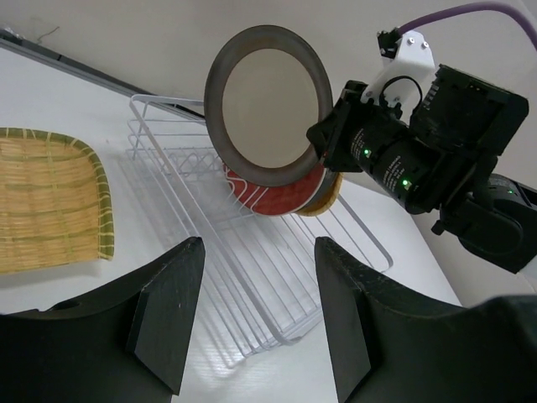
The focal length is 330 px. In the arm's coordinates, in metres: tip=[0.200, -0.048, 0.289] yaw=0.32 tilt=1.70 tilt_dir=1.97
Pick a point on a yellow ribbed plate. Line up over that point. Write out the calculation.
Yellow ribbed plate: at (56, 222)
Spot straight below the gripper: below the image
Error right in the image ≈ -0.131 m
Error up in the image ≈ 0.175 m
Image right, in the arm's axes = (cos(yaw), sin(yaw)) = (cos(0.32), sin(0.32)) = (0.949, 0.315)
Image up, in the arm's axes = (-sin(yaw), cos(yaw)) = (-0.315, 0.949)
Move = error right * image right + error up * image up = -0.131 * (0.949, 0.315) + 0.175 * (-0.315, 0.949) = (-0.179, 0.125) m
New position = tip + move = (0.200, -0.048) + (-0.179, 0.125) = (0.021, 0.077) m
Distance to move = sqrt((-0.179)^2 + 0.125^2) = 0.218 m
Lined up already (within 0.02 m)? 0.218 >= 0.02, so no
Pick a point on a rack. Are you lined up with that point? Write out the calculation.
Rack: at (260, 287)
Spot straight below the gripper: below the image
Error right in the image ≈ 0.160 m
Error up in the image ≈ 0.198 m
Image right, in the arm's axes = (cos(yaw), sin(yaw)) = (cos(0.32), sin(0.32)) = (0.949, 0.315)
Image up, in the arm's axes = (-sin(yaw), cos(yaw)) = (-0.315, 0.949)
Move = error right * image right + error up * image up = 0.160 * (0.949, 0.315) + 0.198 * (-0.315, 0.949) = (0.089, 0.238) m
New position = tip + move = (0.200, -0.048) + (0.089, 0.238) = (0.289, 0.190) m
Distance to move = sqrt(0.089^2 + 0.238^2) = 0.254 m
Lined up (within 0.02 m)? 0.254 >= 0.02, so no
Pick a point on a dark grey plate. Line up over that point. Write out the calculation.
Dark grey plate: at (263, 37)
Spot straight below the gripper: below the image
Error right in the image ≈ 0.006 m
Error up in the image ≈ 0.383 m
Image right, in the arm's axes = (cos(yaw), sin(yaw)) = (cos(0.32), sin(0.32)) = (0.949, 0.315)
Image up, in the arm's axes = (-sin(yaw), cos(yaw)) = (-0.315, 0.949)
Move = error right * image right + error up * image up = 0.006 * (0.949, 0.315) + 0.383 * (-0.315, 0.949) = (-0.115, 0.365) m
New position = tip + move = (0.200, -0.048) + (-0.115, 0.365) = (0.085, 0.317) m
Distance to move = sqrt((-0.115)^2 + 0.365^2) = 0.383 m
Lined up already (within 0.02 m)? 0.383 >= 0.02, so no
